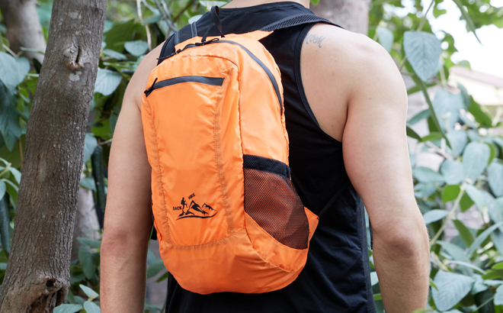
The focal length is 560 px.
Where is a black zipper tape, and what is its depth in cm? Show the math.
Location: (185, 80)
Edge pixels: (145, 91), (222, 79)
Size in the image = √((222 − 145)² + (91 − 79)²) = 78 px
Actual size ≈ 12.5 cm
Distance = focal length × actual size / size in the image = 560 × 12.5 / 78 = 89.7 cm
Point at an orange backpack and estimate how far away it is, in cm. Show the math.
Location: (223, 165)
Edge pixels: (212, 9), (239, 291)
Size in the image = √((239 − 212)² + (291 − 9)²) = 283 px
Actual size ≈ 44.1 cm
Distance = focal length × actual size / size in the image = 560 × 44.1 / 283 = 87.3 cm
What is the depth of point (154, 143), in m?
0.937
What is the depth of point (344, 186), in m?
0.983
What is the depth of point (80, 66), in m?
1.114
